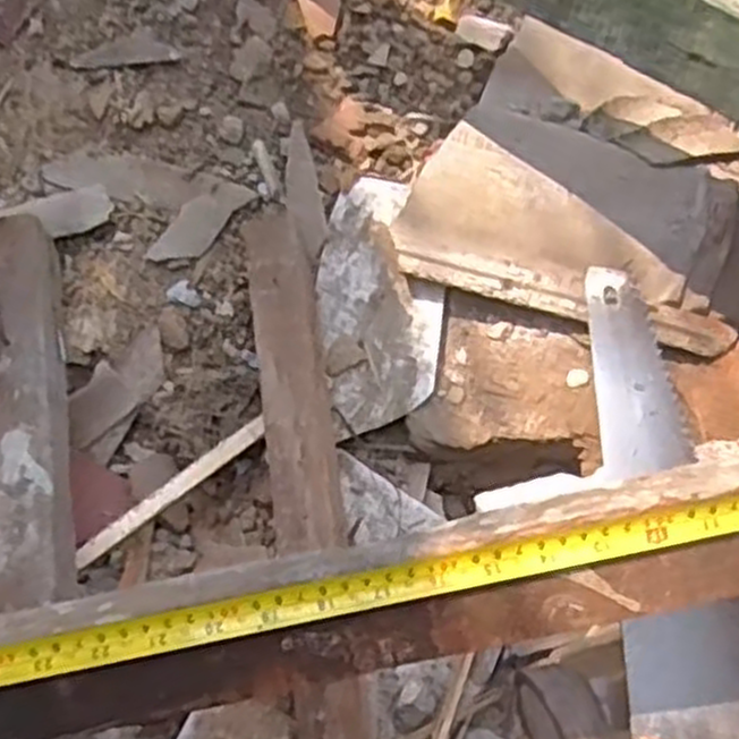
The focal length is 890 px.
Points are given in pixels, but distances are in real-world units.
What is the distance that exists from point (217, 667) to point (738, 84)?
0.42 meters

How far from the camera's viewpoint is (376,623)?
0.40 meters

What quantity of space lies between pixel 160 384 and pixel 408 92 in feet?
1.01

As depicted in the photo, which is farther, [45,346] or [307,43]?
[307,43]

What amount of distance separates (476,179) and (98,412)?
13.52 inches

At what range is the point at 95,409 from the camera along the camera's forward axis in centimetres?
70.8

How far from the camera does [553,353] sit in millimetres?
698

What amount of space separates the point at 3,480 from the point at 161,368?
0.17 m

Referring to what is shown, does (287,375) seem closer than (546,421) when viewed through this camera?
Yes

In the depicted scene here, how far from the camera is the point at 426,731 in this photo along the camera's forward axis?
630 mm

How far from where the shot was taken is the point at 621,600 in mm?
405

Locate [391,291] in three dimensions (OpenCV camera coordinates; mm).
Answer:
(18, -60, 702)

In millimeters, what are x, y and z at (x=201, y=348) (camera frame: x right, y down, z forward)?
(-131, -15, 707)

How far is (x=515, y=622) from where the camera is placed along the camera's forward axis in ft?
1.33

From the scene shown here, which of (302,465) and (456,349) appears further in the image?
(456,349)

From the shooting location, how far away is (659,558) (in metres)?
0.40

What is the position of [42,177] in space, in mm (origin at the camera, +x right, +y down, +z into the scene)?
(-258, -150, 727)

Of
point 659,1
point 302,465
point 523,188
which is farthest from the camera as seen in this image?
point 523,188

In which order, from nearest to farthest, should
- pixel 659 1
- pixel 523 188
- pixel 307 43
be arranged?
1. pixel 659 1
2. pixel 523 188
3. pixel 307 43

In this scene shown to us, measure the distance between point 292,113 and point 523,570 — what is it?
1.549 feet

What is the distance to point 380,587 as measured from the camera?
39.3cm

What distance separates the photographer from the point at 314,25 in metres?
0.76

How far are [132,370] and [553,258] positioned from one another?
33.8 centimetres
